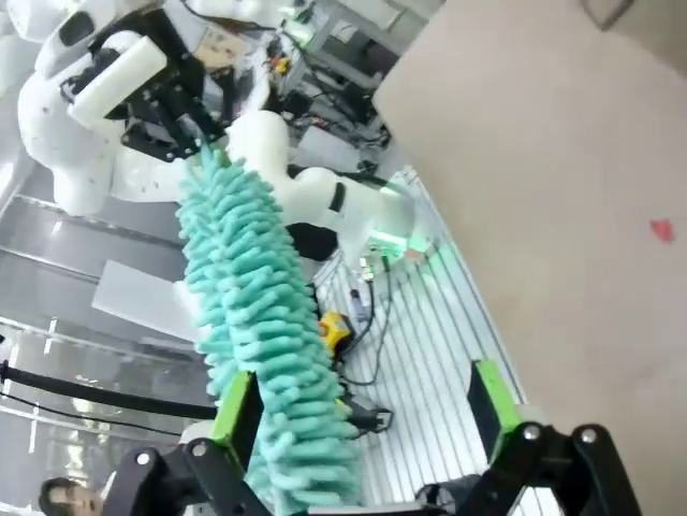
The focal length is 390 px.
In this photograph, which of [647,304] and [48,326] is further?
[48,326]

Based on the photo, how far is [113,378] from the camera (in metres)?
2.662

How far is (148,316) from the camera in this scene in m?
0.678

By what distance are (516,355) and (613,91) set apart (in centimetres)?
33.7

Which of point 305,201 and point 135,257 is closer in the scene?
point 305,201

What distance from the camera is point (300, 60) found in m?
1.717

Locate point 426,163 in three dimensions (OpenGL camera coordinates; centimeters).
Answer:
(13.6, 16.7, -61.1)

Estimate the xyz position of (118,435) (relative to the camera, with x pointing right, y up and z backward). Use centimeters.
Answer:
(-173.2, -130.7, -240.7)

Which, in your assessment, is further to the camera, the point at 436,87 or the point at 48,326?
the point at 48,326

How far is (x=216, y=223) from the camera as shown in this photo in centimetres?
26.9

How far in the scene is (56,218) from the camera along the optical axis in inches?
110.74

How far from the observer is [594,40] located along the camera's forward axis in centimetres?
37.2

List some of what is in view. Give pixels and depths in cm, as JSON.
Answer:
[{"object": "red paper scrap", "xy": [662, 228], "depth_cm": 28.3}, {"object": "tan tabletop", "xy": [558, 128], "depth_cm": 41.0}, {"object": "duster", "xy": [257, 312], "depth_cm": 22.8}]

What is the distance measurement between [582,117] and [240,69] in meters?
2.611

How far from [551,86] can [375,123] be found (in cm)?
197.0

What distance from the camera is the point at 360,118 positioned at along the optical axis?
7.378 feet

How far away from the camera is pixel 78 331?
104.18 inches

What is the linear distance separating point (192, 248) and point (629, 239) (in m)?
0.403
